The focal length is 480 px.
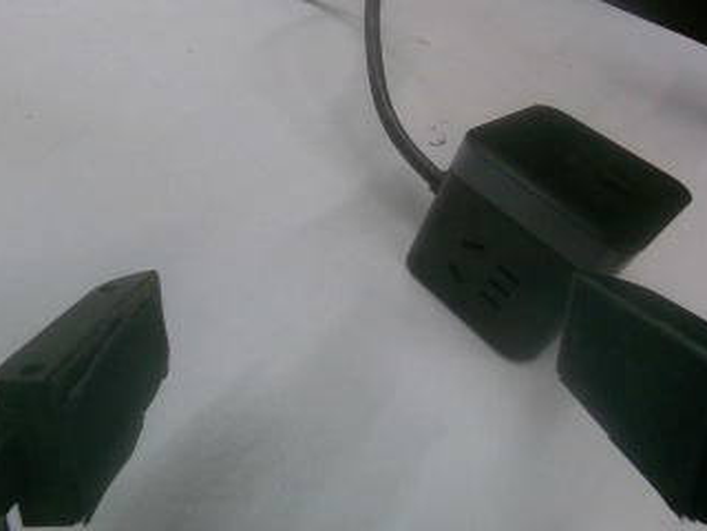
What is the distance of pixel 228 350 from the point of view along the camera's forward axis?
0.470 feet

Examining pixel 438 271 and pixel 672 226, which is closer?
pixel 438 271

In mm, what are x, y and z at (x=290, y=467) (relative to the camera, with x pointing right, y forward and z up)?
(-17, 126, -54)

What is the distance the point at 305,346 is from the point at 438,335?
4.8cm

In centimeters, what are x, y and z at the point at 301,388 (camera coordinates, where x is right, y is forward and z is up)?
(-1.6, 14.2, -3.7)

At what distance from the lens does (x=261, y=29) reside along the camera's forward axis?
11.41 inches

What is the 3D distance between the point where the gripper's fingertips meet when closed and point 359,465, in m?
0.051

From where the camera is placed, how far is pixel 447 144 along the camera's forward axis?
0.259 metres

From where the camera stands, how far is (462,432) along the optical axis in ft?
0.487

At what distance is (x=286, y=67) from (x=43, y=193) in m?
0.154

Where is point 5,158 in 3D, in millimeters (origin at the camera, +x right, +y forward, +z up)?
(-129, 168, 40)

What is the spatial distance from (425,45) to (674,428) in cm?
32.1

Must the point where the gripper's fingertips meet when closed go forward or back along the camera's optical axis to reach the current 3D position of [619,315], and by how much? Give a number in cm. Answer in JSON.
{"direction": "back", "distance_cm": 3.1}

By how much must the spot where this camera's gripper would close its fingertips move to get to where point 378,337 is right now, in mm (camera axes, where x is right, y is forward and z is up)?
(8, 49, -17)

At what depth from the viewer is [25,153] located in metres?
0.172

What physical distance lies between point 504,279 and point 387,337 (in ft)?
0.138

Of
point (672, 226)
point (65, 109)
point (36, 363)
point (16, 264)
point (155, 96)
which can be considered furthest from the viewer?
point (672, 226)

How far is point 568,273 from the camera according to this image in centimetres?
14.0

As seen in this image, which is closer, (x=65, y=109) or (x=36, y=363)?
(x=36, y=363)

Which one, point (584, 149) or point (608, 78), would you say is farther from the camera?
point (608, 78)

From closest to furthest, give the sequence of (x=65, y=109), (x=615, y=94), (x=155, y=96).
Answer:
(x=65, y=109) < (x=155, y=96) < (x=615, y=94)

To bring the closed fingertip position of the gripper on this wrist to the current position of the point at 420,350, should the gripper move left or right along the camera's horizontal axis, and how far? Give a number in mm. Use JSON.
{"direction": "right", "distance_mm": 22}

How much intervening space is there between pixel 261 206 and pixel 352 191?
0.043m

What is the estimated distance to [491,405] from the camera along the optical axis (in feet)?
0.518

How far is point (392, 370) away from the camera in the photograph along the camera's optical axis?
0.156 m

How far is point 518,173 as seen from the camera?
0.141m

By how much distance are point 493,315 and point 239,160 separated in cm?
12.1
